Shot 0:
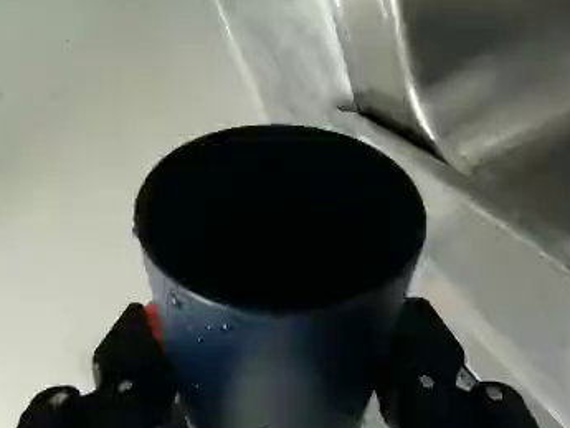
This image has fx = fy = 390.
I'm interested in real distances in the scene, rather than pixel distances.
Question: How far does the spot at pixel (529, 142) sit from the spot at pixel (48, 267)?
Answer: Around 48.6 cm

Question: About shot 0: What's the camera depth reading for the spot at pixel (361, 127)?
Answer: Around 37.6 cm

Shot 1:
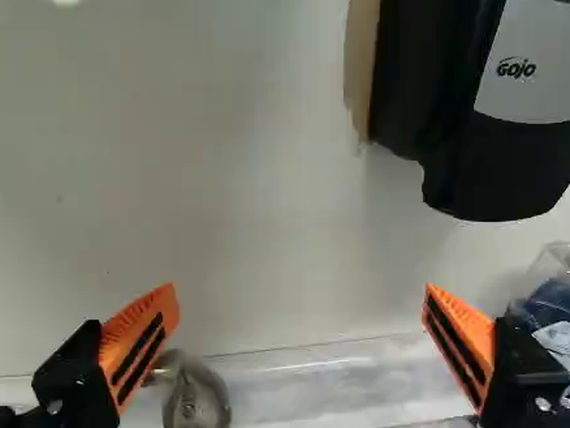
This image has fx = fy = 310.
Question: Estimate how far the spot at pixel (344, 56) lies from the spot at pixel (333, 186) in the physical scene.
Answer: Around 10.1 cm

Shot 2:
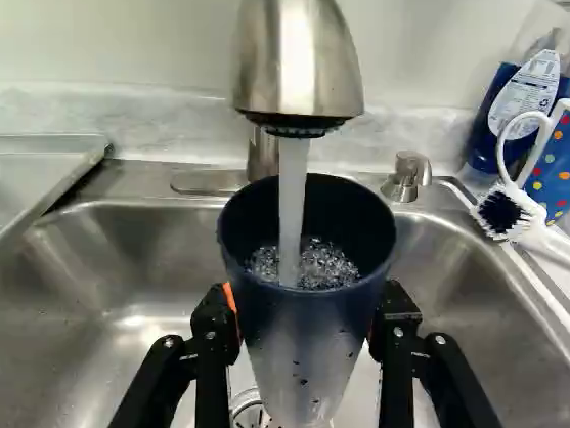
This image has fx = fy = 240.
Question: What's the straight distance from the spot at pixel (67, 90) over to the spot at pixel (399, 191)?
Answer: Around 48.9 cm

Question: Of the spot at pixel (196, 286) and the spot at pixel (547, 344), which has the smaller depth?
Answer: The spot at pixel (547, 344)

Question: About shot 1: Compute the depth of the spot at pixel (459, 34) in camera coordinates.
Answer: Around 14.9 cm

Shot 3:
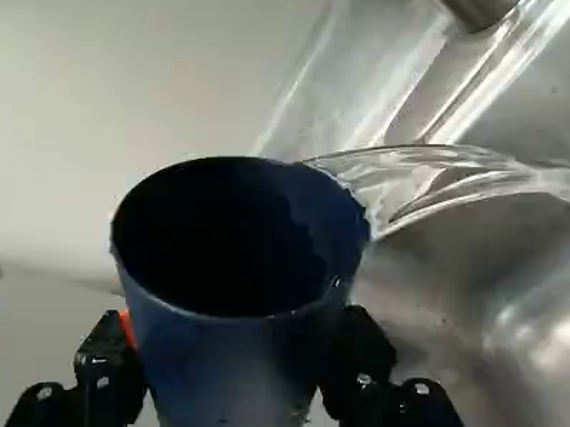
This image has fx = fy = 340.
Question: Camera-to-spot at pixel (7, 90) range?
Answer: Around 33.6 cm

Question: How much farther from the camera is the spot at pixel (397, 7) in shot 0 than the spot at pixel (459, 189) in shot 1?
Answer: 8.6 cm

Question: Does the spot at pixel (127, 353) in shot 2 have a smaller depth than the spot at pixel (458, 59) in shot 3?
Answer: No

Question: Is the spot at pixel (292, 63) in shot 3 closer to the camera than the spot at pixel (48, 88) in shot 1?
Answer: No

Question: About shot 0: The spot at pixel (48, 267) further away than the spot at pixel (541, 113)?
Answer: Yes

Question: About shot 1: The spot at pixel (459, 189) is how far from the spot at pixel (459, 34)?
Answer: Around 8.1 cm

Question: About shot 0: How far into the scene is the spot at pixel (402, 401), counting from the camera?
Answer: Around 12.3 cm

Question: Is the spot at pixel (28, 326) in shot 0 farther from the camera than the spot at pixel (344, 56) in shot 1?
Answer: Yes

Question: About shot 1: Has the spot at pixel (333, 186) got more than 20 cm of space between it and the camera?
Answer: Yes

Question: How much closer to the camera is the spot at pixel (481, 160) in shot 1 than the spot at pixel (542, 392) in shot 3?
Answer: 17.9 cm

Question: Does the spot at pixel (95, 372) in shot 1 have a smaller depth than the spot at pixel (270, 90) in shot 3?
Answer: Yes

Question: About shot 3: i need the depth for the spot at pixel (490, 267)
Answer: Around 36.7 cm

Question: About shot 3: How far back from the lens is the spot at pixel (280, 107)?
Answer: Around 39.5 cm

